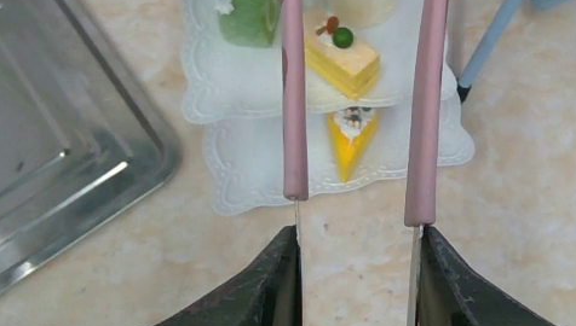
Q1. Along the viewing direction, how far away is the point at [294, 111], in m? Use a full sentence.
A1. The z-distance from the camera to the point at [294, 111] is 0.147 m.

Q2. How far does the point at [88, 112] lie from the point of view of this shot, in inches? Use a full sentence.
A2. The point at [88, 112] is at a depth of 21.9 in.

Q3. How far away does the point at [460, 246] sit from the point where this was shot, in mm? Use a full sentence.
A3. Measured from the camera, the point at [460, 246] is 464 mm away.

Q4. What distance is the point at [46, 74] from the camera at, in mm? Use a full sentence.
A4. The point at [46, 74] appears at a camera distance of 575 mm.

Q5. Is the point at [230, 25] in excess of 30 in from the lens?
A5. No

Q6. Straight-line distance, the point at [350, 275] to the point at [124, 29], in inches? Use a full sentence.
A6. Taking depth into account, the point at [350, 275] and the point at [124, 29] are 13.8 in apart.

